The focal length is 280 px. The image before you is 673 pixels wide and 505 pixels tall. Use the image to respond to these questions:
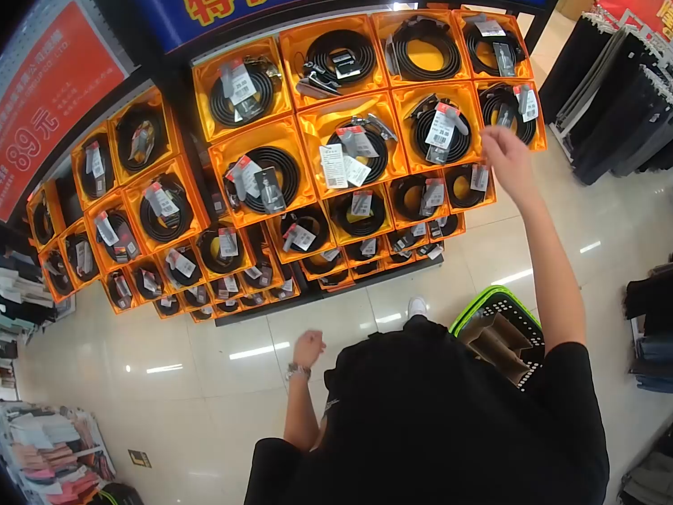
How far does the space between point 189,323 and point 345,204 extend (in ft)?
4.88

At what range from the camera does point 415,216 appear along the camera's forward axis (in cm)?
68.7

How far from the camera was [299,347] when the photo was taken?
64.2cm

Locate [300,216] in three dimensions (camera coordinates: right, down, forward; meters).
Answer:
(-0.092, -0.093, 0.705)

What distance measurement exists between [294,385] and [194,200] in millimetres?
426

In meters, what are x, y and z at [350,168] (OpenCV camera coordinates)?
(0.021, -0.134, 0.432)

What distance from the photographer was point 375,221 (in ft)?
2.32

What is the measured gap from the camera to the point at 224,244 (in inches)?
26.86

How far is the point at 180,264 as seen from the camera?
696 mm

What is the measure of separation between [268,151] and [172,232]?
0.25 metres

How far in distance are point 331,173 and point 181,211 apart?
0.29m

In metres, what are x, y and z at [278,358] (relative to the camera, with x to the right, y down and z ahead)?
(-0.354, 0.612, 1.519)

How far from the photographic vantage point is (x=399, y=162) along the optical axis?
43.0 centimetres

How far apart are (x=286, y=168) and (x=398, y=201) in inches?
13.62

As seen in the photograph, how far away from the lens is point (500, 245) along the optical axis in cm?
152.4

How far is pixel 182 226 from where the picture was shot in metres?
0.47

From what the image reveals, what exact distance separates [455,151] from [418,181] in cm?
22.8

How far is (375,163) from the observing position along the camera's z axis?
1.426ft
